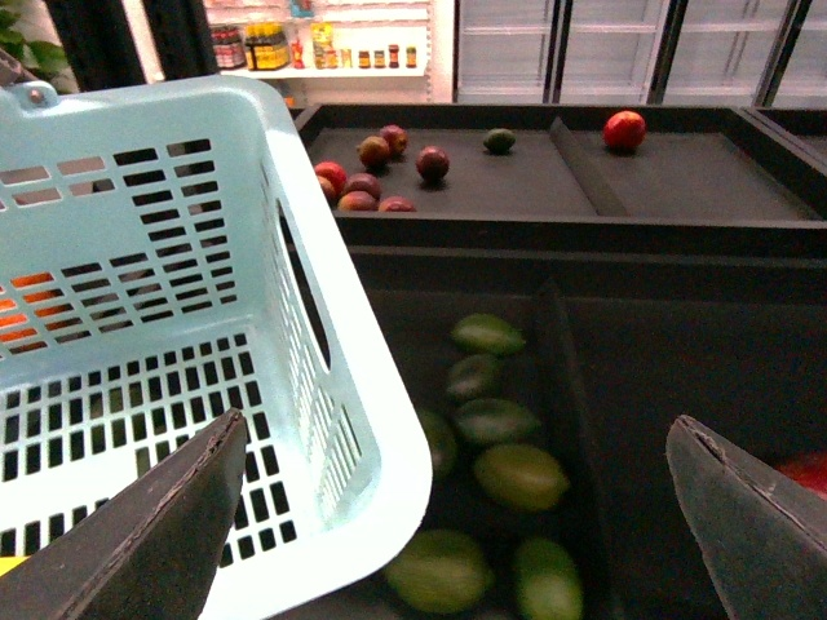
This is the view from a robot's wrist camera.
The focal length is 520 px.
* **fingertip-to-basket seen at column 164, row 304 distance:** 35.6 centimetres
